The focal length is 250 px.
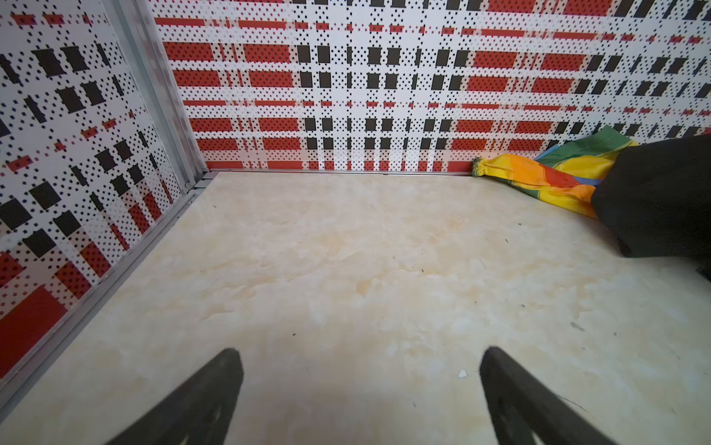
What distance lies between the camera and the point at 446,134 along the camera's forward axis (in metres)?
0.478

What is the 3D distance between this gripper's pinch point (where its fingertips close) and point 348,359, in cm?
12.6

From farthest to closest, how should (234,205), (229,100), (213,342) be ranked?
1. (229,100)
2. (234,205)
3. (213,342)

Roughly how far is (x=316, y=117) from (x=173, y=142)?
245 millimetres

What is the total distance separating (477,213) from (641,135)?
0.421 metres

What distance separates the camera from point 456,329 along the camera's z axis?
0.752 ft

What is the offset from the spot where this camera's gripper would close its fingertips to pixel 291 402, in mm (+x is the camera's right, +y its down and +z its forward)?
(-49, 74, 88)

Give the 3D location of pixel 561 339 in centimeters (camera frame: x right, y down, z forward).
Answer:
(18.2, 10.0, 22.5)

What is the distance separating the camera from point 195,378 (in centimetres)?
7.9

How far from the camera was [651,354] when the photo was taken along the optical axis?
0.708ft

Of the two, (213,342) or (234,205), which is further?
(234,205)

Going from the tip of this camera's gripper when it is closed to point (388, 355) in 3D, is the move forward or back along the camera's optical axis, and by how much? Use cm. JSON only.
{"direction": "forward", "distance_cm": 11.6}

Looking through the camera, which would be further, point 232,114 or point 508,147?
point 508,147

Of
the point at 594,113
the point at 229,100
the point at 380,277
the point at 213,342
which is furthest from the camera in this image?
the point at 594,113

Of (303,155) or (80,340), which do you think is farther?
(303,155)

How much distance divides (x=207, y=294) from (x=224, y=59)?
334 millimetres

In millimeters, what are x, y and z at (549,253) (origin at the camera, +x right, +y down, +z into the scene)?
(234, 38, 309)

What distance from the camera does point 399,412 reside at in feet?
0.587

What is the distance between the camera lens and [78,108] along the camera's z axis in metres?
0.290

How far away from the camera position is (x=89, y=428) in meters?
0.169

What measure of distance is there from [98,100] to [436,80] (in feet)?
1.566

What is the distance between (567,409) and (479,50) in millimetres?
467

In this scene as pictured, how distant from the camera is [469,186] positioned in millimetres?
427

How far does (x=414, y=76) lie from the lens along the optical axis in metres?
0.415

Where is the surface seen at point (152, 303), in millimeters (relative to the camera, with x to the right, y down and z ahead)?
(-203, 76, 243)

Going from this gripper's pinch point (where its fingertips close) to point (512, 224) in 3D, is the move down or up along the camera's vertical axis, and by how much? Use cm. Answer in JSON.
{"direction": "up", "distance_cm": 4.6}

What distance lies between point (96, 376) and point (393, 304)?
24.8 centimetres
